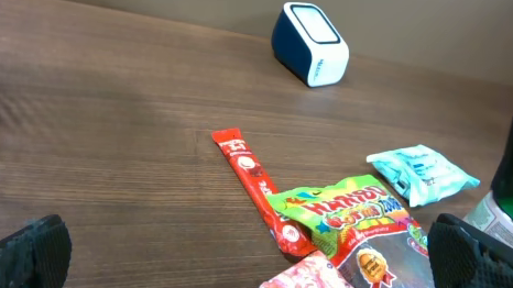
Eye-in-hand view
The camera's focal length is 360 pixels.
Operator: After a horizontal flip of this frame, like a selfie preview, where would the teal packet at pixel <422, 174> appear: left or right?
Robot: left
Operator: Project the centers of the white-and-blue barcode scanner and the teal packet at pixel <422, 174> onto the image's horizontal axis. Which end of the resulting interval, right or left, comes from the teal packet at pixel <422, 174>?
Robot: right
